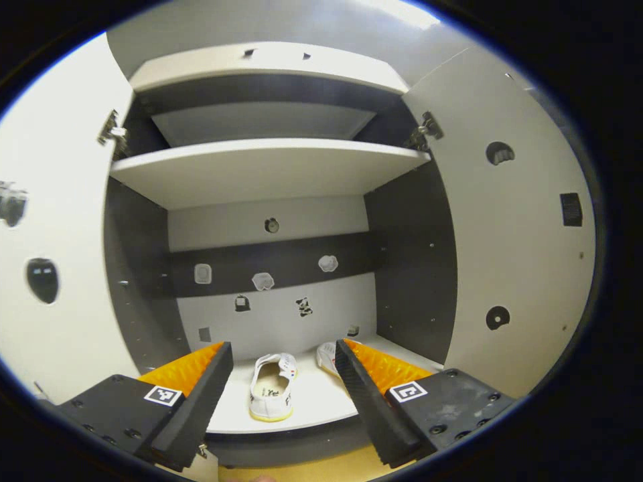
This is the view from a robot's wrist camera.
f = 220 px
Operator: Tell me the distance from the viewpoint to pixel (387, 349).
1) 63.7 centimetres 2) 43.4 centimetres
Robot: 2)
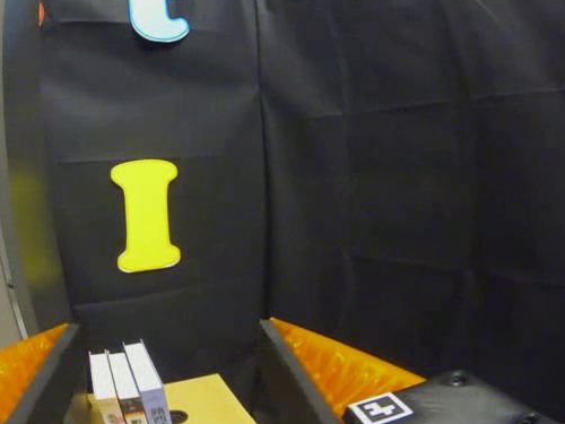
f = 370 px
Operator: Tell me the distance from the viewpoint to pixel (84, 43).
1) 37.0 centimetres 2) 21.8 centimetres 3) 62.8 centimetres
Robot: 3)
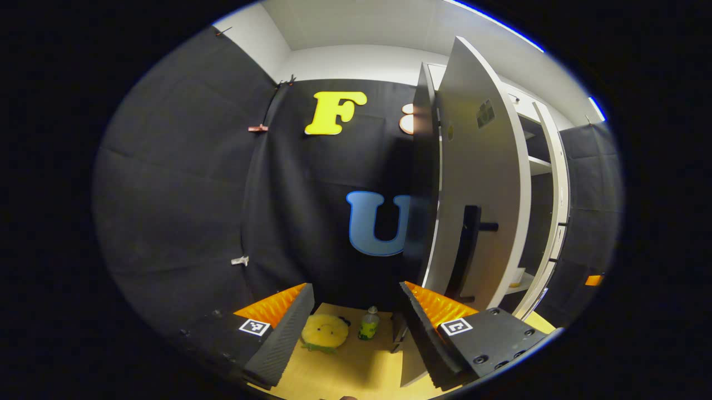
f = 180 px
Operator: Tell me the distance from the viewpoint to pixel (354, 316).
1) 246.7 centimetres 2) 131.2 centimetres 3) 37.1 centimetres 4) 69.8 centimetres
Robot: 4)
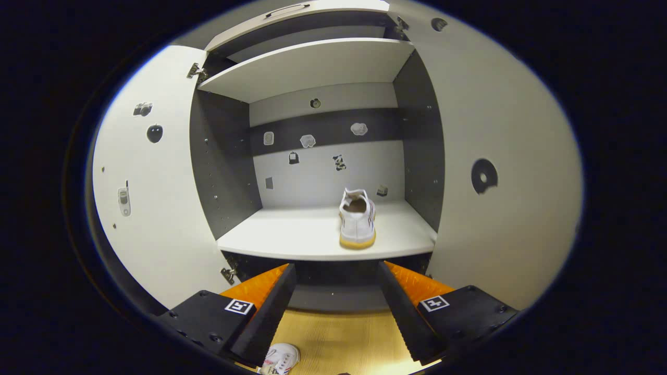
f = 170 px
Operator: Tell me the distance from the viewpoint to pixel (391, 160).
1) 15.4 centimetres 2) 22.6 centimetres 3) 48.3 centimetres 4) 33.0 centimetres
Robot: 3)
